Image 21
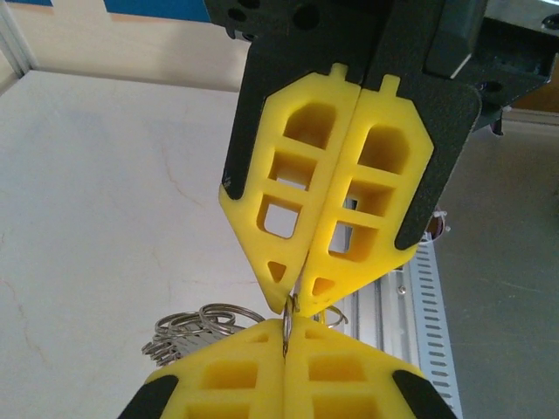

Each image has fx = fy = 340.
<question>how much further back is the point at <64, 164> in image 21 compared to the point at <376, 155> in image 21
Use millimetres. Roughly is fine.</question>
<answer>490 millimeters.</answer>
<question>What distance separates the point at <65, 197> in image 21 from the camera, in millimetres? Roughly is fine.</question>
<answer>533 millimeters.</answer>
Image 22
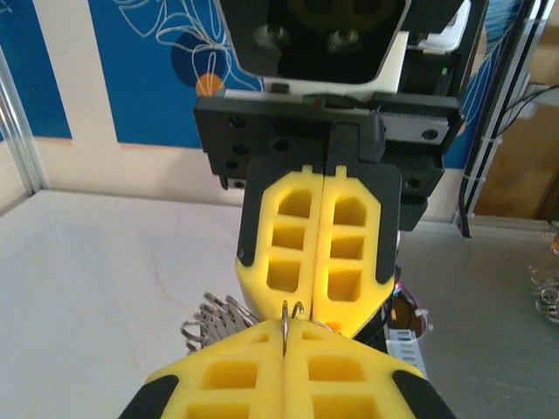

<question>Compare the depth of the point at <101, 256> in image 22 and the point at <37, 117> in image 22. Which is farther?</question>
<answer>The point at <37, 117> in image 22.</answer>
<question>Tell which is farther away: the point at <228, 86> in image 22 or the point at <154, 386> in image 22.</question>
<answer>The point at <228, 86> in image 22.</answer>
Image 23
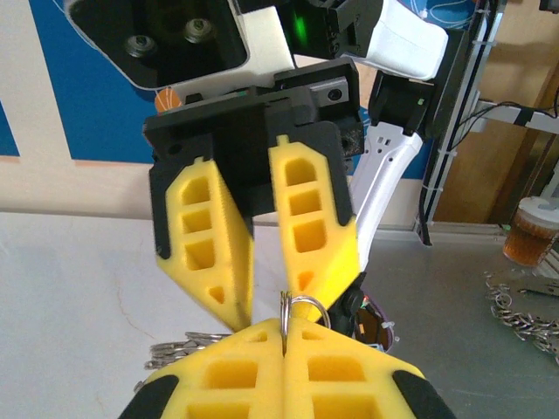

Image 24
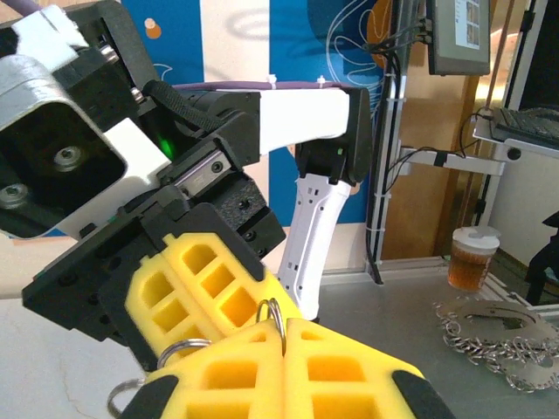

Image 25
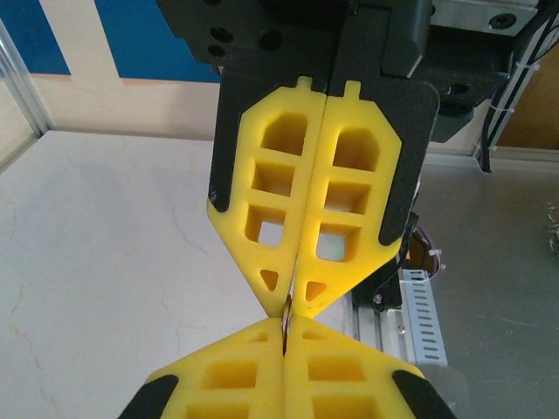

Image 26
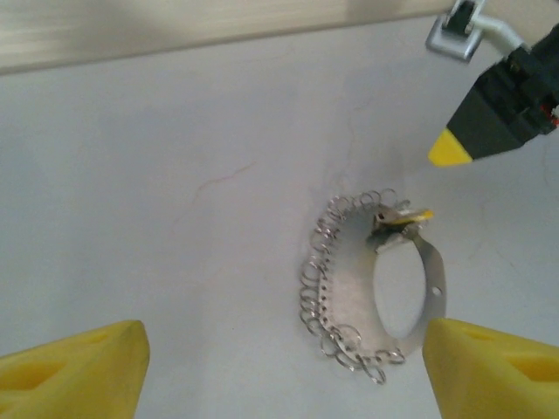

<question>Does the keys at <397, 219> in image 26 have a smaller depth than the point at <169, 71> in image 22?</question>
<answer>Yes.</answer>
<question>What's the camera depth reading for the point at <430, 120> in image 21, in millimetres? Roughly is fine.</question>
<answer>75 millimeters.</answer>
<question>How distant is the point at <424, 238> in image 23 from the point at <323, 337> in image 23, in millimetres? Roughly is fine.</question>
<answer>750 millimeters.</answer>
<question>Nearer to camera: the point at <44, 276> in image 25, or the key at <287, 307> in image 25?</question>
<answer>The key at <287, 307> in image 25.</answer>
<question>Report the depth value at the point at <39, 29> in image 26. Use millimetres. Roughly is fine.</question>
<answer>487 millimeters.</answer>
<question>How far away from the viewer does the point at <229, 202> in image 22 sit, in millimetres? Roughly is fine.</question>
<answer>834 millimeters.</answer>
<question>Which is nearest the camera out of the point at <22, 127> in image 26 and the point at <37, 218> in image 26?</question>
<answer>The point at <37, 218> in image 26.</answer>
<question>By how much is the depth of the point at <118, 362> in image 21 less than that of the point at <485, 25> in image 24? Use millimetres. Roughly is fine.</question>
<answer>318 millimeters.</answer>
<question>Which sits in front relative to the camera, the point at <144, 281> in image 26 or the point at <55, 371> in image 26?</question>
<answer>The point at <55, 371> in image 26.</answer>
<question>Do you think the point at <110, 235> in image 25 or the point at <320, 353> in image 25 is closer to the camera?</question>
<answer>The point at <320, 353> in image 25.</answer>
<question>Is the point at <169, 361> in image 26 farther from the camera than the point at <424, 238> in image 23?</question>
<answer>No.</answer>
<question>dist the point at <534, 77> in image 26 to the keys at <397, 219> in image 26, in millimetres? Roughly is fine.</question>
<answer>163 millimeters.</answer>
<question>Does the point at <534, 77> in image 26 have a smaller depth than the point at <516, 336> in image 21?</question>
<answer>Yes.</answer>
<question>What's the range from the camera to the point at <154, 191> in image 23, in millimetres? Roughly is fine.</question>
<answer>130 millimeters.</answer>
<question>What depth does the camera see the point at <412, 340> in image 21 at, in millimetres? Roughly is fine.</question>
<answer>412 millimeters.</answer>
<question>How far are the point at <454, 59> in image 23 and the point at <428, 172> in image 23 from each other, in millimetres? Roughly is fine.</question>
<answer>376 millimeters.</answer>
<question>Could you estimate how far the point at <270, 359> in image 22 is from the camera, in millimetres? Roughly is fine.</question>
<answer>70 millimeters.</answer>
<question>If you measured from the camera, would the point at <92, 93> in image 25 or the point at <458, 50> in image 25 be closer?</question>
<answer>The point at <458, 50> in image 25.</answer>
